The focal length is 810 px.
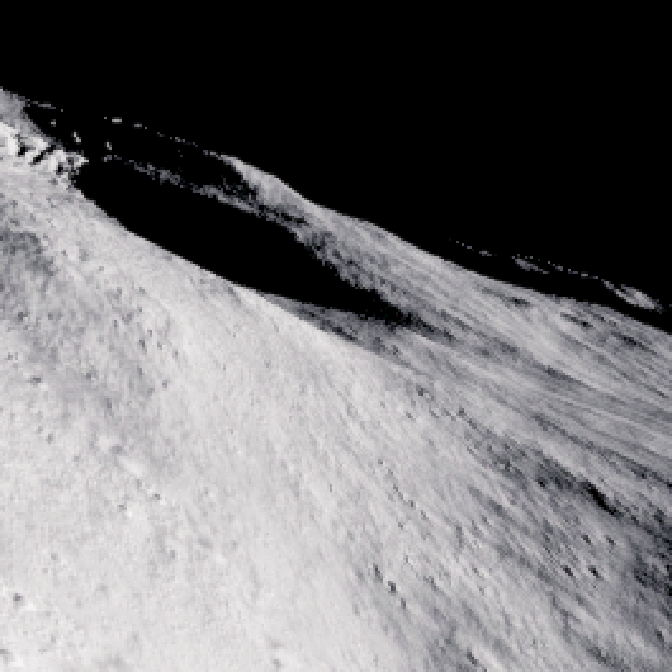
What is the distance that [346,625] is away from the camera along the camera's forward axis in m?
31.2

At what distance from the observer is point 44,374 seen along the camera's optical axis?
32464 millimetres

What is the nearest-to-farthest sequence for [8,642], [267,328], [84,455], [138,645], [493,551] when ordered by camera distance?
[8,642] → [138,645] → [84,455] → [493,551] → [267,328]

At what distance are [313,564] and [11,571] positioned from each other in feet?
55.1

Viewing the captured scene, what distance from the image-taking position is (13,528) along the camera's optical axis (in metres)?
21.4

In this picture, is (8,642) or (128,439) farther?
(128,439)

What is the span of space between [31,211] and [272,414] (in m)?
17.6

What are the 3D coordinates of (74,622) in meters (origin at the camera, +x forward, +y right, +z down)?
(18.84, -6.15, 6.88)

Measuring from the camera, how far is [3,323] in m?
34.0

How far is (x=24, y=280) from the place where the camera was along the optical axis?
39.0m

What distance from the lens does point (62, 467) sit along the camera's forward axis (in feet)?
88.3

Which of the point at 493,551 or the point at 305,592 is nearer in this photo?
the point at 305,592

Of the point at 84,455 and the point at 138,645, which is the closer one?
the point at 138,645

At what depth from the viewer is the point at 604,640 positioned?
4326 cm

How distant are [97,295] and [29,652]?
28316 mm

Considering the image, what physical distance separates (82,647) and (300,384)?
3600cm

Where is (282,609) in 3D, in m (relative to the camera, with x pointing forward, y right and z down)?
(28.96, -1.95, 10.26)

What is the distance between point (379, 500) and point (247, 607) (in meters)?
18.7

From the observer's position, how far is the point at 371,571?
36742mm

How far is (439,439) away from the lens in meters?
63.6

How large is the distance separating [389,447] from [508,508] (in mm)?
10133

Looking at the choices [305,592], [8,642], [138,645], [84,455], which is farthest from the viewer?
[305,592]

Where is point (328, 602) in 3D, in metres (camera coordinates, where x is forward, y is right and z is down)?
(31.90, -0.28, 11.02)
